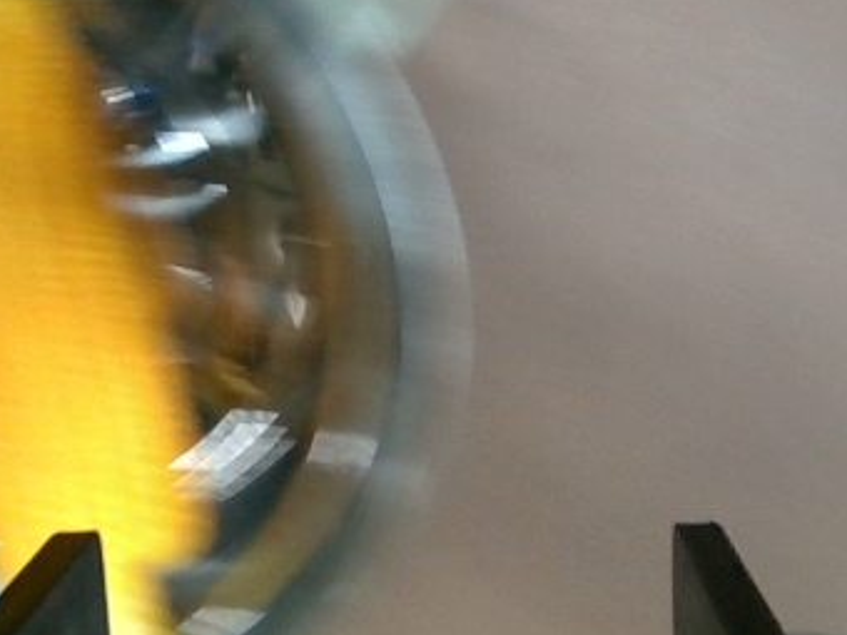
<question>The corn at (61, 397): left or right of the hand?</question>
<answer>Left, that's it.</answer>
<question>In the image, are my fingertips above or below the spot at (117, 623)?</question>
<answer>The fingertips appear above the spot at (117, 623) in the image.</answer>
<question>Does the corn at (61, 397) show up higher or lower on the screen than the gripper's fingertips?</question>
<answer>In the image, the corn at (61, 397) appears higher than the gripper's fingertips.</answer>
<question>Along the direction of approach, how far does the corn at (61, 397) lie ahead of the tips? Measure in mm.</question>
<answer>About 102 millimeters, forward only.</answer>
